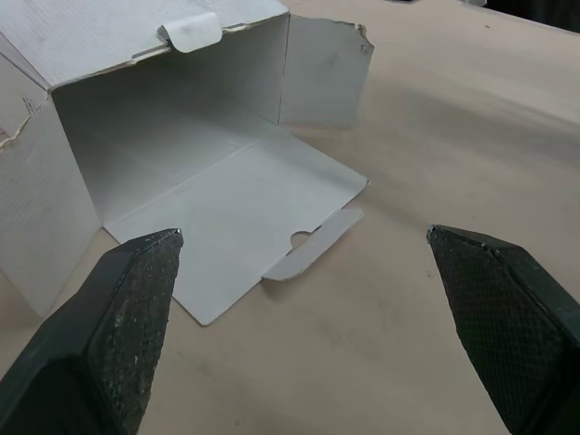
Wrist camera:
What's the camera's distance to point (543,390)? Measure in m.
0.061m.
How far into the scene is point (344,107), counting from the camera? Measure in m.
0.278m.
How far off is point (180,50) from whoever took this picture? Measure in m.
0.177m.
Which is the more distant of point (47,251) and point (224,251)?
Point (224,251).
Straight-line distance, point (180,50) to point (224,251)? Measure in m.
0.104m.
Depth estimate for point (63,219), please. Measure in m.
0.163m.
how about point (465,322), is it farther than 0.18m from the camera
No.
